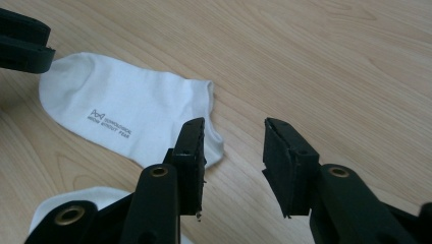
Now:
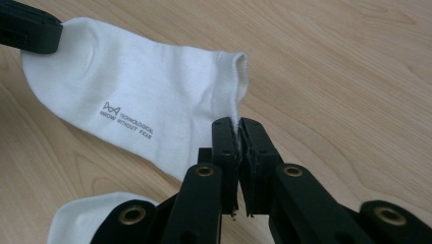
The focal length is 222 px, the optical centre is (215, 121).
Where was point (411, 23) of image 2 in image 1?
[373, 20]
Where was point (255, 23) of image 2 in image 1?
[229, 24]
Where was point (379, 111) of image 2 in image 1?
[344, 101]
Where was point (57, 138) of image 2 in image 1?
[40, 140]
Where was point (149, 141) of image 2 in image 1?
[126, 140]
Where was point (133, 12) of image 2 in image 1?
[114, 17]
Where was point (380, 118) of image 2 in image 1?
[345, 108]
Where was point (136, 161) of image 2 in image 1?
[116, 158]
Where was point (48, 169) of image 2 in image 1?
[31, 170]
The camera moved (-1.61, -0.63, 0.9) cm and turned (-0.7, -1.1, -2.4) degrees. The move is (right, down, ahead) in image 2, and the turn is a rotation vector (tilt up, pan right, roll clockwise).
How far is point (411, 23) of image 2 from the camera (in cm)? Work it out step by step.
Same point in image 1: (373, 20)
Lens distortion: small
Without the rotation = (373, 20) rotated by (0.7, 1.1, 2.4) degrees = (385, 22)
Parallax in x = 385 - 411 = -26 px
Pixels from centre = 385 - 215 = 170 px
Depth = (focal length * move right - pixels from centre * move ahead) / parallax = (222 * (-1.61) - 170 * 0.9) / (-26) = (-357.42 - 153) / (-26) = -510.42 / (-26) = 19.6 cm
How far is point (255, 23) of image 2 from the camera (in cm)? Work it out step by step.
Same point in image 1: (229, 24)
Lens distortion: small
Without the rotation = (229, 24) rotated by (0.7, 1.1, 2.4) degrees = (238, 21)
Parallax in x = 238 - 255 = -17 px
Pixels from centre = 238 - 215 = 23 px
Depth = (focal length * move right - pixels from centre * move ahead) / parallax = (222 * (-1.61) - 23 * 0.9) / (-17) = (-357.42 - 20.7) / (-17) = -378.12 / (-17) = 22.2 cm
